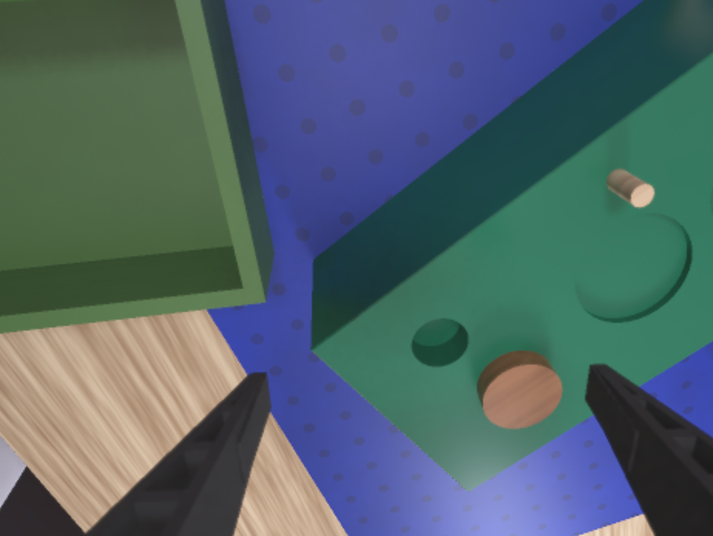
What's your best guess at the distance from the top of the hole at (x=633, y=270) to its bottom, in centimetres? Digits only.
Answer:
0.3
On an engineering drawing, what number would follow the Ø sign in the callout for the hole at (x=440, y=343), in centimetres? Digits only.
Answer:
2.1
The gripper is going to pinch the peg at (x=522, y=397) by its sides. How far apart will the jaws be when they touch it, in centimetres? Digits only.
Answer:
3.0
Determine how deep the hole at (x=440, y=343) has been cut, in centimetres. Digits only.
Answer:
1.4
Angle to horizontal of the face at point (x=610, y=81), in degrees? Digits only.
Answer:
90
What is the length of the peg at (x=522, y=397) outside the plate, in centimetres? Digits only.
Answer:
0.9
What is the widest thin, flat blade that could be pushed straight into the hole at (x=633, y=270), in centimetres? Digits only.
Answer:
4.2
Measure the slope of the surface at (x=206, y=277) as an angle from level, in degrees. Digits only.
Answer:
90
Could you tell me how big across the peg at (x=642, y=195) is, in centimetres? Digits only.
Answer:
0.7
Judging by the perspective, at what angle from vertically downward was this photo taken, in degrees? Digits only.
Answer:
26
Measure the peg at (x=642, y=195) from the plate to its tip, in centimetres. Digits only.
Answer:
1.6
